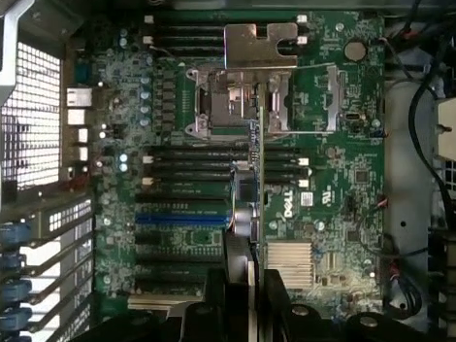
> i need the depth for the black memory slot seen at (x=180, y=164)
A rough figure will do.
~38 centimeters
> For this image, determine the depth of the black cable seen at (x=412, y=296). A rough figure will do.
~37 centimeters
